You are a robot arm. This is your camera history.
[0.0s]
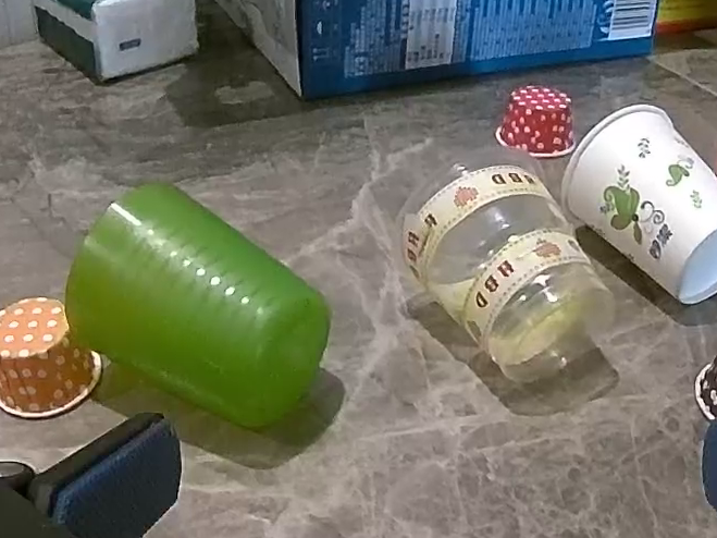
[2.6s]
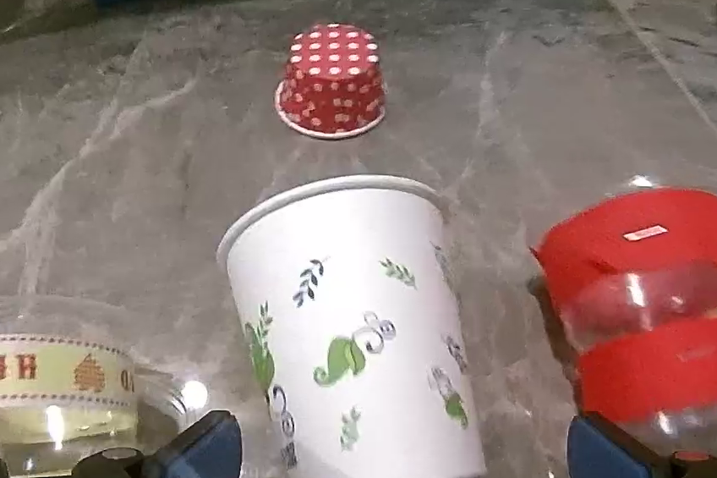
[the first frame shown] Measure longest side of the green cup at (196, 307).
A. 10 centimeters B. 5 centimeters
A
